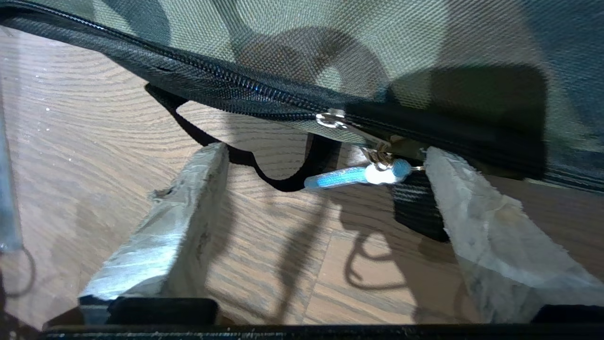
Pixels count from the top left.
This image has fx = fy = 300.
Q: Estimate depth: point (26, 68).
A. 20 centimetres B. 145 centimetres C. 38 centimetres D. 75 centimetres
A: C
Q: Estimate depth: point (336, 245).
A. 31 centimetres B. 16 centimetres
A: A
Q: Estimate depth: point (575, 199).
A. 11 centimetres B. 24 centimetres
A: B
